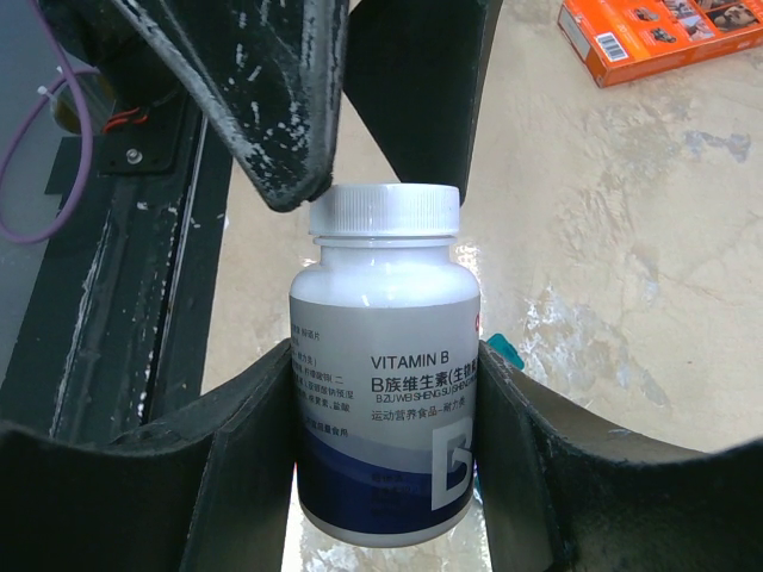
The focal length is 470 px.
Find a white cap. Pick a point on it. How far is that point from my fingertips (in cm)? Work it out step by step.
Where the fingertips would meet: at (386, 349), depth ≈ 14.9 cm
White cap: at (401, 209), depth ≈ 10.3 cm
Ahead = object depth − fingertip depth = 10.3 − 14.9 = -4.6 cm
Right of the fingertips ≈ 0.4 cm
Down from the fingertips ≈ -3.6 cm
Straight-line distance = √(ahead² + right² + down²) = √((-4.6)² + 0.4² + (-3.6)²) = 5.9 cm
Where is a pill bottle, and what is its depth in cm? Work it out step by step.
Position in the image: (385, 312)
Edges: (384, 185), (384, 546)
Apparent size = 546 − 185 = 361 px
Actual size ≈ 8.5 cm
Distance from the camera = focal length × actual size / apparent size = 470 × 8.5 / 361 = 11.1 cm
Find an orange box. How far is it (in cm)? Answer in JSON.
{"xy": [626, 41], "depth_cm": 43.2}
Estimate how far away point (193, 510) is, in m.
0.06
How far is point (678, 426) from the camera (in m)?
0.32
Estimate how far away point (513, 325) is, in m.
0.35
